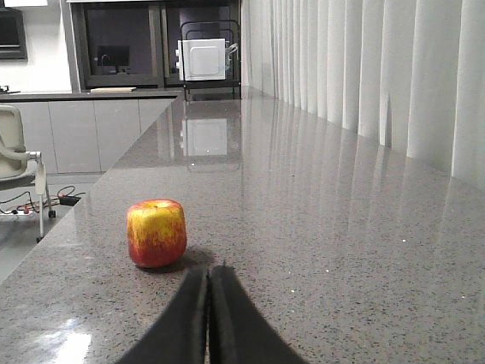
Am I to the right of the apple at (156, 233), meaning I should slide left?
Yes

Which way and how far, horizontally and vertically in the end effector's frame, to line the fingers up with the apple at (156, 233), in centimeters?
The gripper should go 5.2 cm to the left and 12.4 cm down.

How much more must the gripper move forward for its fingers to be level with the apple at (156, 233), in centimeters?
28.6 cm from the fingertips.

